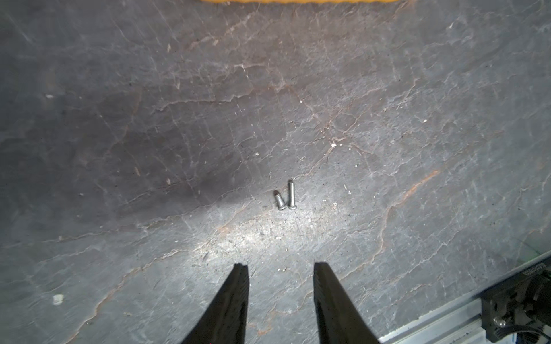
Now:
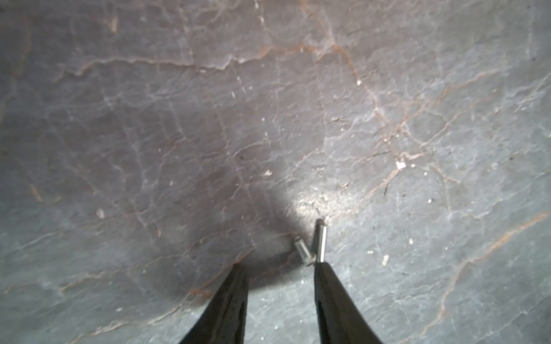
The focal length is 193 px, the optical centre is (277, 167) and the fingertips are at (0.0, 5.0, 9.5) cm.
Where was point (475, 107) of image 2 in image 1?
[371, 109]
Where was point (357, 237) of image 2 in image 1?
[314, 191]
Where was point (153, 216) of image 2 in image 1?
[196, 181]
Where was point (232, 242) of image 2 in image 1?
[240, 196]
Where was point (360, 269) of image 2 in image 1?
[320, 212]
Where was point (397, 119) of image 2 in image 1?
[326, 119]
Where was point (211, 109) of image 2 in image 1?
[225, 121]
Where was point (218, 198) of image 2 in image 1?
[231, 169]
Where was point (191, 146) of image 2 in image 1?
[215, 141]
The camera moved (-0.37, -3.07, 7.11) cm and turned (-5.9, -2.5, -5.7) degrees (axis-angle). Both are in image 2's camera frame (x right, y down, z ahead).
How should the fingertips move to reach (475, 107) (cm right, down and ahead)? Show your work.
In image 1: (371, 109)
Lens distortion: small
Corrected for the turn = (371, 109) rotated by (5.9, 2.5, 5.7) degrees = (392, 96)
Shift in x = 392 - 475 = -83 px
Pixels from centre = 392 - 277 = 115 px
Depth = (focal length · move right - pixels from centre · move ahead) / shift = (193 · (-0.37) - 115 · 7.11) / (-83) = (-71.41 - 817.65) / (-83) = -889.06 / (-83) = 10.7 cm
Right of the camera ≈ 11.0 cm
Down from the camera ≈ -3.1 cm
From the fingertips = (right, down, depth) - fingertips = (11.0, -3.1, 10.7) - (0.0, 5.0, 9.5) = (11.0, -8.1, 1.2) cm
Between the fingers? no
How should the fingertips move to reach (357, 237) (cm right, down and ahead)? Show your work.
In image 1: (314, 191)
Lens distortion: small
Corrected for the turn = (314, 191) rotated by (5.9, 2.5, 5.7) degrees = (321, 175)
Shift in y = 175 - 237 = -62 px
Pixels from centre = 175 - 167 = 8 px
Depth = (focal length · move down - pixels from centre · move ahead) / shift = (193 · (-3.07) - 8 · 7.11) / (-62) = (-592.51 - 56.88) / (-62) = -649.39 / (-62) = 10.5 cm
Right of the camera ≈ 4.4 cm
Down from the camera ≈ 3.6 cm
From the fingertips = (right, down, depth) - fingertips = (4.4, 3.6, 10.5) - (0.0, 5.0, 9.5) = (4.4, -1.4, 1.0) cm
Between the fingers? no
